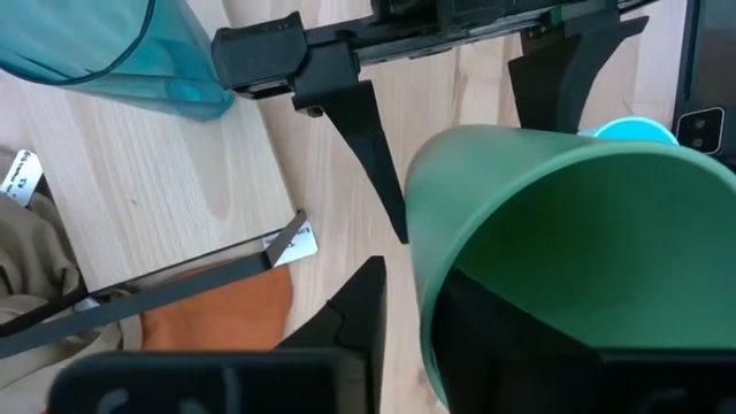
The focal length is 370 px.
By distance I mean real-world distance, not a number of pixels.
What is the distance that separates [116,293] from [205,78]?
0.22 m

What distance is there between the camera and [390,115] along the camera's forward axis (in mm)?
370

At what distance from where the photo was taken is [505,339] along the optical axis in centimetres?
6.1

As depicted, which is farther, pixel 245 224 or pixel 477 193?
pixel 245 224

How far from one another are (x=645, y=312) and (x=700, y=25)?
0.42m

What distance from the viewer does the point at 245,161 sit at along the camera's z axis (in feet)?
1.06

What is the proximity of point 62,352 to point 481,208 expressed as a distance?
14.71 inches

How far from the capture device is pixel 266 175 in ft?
1.06

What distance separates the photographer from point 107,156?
0.32 m

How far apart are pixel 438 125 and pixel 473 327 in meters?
0.33

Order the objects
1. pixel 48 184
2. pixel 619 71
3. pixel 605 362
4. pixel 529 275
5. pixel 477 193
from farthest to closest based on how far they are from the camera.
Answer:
pixel 619 71, pixel 48 184, pixel 529 275, pixel 477 193, pixel 605 362

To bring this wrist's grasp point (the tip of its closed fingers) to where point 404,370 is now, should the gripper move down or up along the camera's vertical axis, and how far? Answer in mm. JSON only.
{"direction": "down", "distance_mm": 143}

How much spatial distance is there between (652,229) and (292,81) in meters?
0.13

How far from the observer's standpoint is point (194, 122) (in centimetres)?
32.0

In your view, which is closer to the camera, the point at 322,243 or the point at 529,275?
the point at 529,275

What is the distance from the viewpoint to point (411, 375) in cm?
37.4

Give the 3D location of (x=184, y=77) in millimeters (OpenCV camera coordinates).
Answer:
(-109, -78, 217)

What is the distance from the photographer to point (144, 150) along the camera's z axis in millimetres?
319

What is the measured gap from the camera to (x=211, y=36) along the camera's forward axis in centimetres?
31.9

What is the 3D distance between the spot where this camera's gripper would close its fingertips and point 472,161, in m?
0.04

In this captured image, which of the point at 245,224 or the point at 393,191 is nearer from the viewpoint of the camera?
the point at 393,191

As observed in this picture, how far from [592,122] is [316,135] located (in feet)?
0.92

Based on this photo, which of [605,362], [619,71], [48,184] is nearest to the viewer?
[605,362]

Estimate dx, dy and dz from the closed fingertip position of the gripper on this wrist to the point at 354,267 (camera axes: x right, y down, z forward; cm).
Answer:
(-2.6, 3.8, 26.2)

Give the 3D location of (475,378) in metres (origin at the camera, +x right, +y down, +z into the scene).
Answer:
(0.019, 0.031, 0.067)

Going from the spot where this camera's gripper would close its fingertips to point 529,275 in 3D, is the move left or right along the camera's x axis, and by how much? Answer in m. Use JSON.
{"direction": "right", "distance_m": 0.056}

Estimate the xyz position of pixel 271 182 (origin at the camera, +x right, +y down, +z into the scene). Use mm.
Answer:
(-86, -24, 323)
